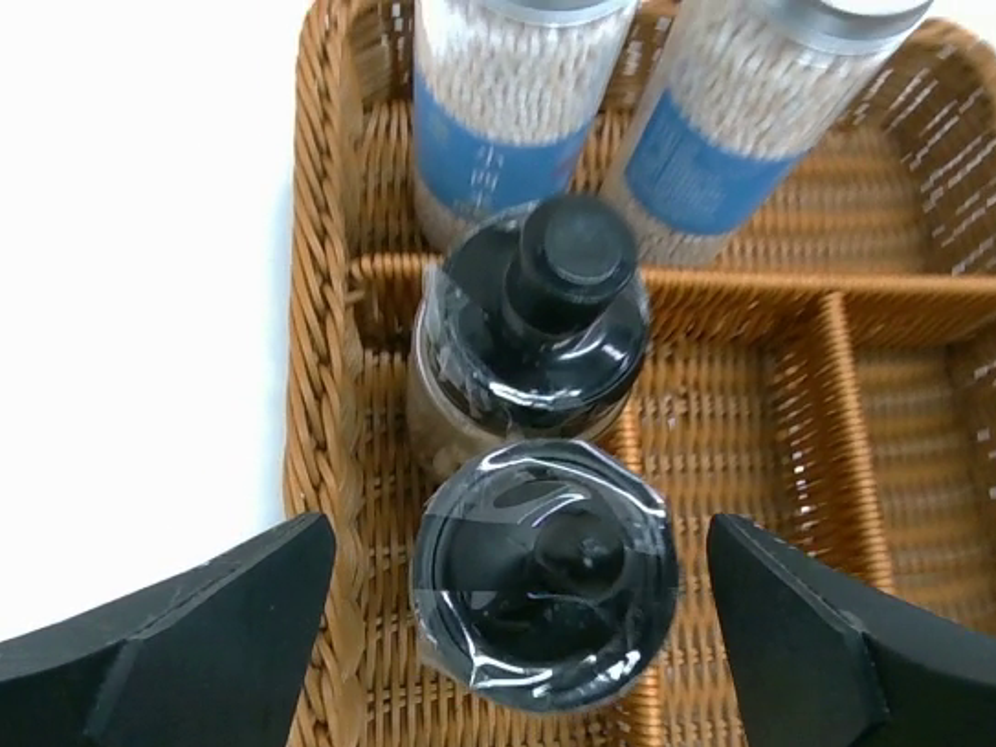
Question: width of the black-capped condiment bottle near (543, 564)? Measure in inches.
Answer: 2.4 in

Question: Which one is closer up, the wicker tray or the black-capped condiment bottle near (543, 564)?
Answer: the black-capped condiment bottle

